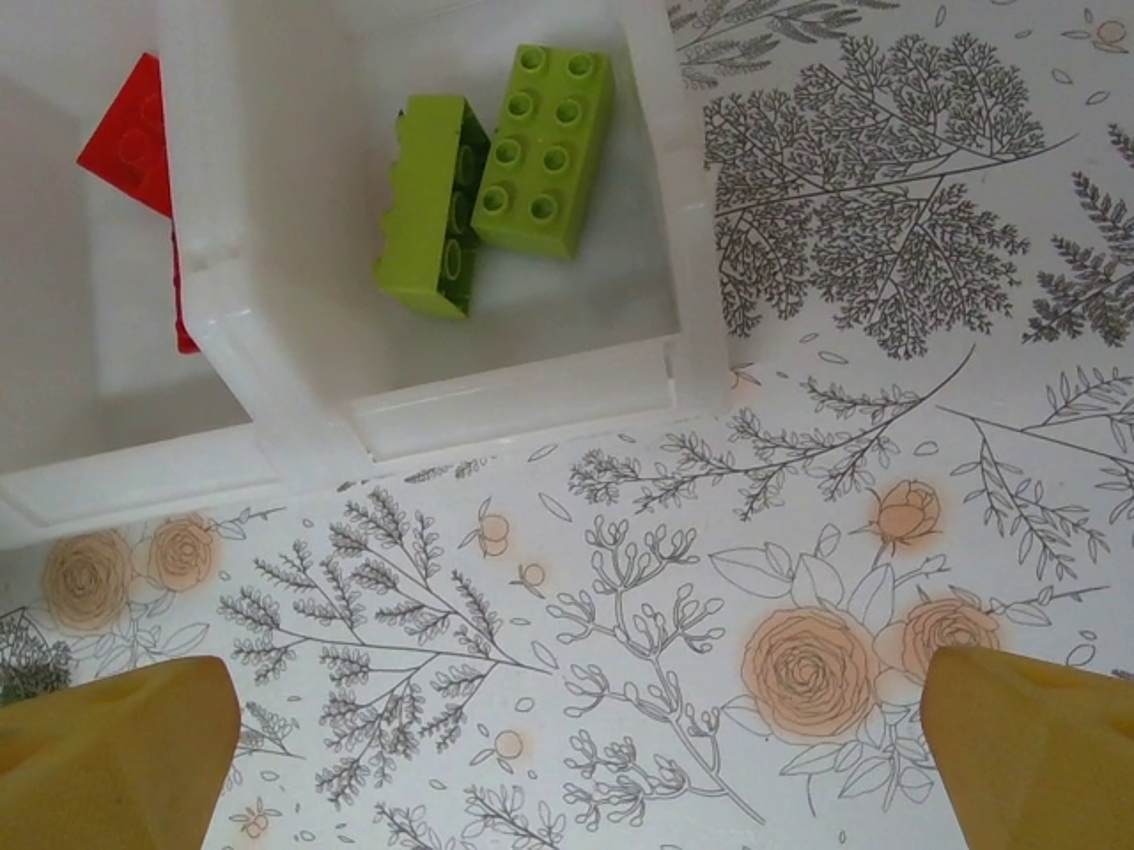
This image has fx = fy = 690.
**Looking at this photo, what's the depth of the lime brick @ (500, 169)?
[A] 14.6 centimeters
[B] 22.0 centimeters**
B

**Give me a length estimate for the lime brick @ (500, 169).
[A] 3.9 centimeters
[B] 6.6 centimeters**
B

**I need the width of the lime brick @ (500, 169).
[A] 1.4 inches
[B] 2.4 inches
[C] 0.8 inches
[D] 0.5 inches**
A

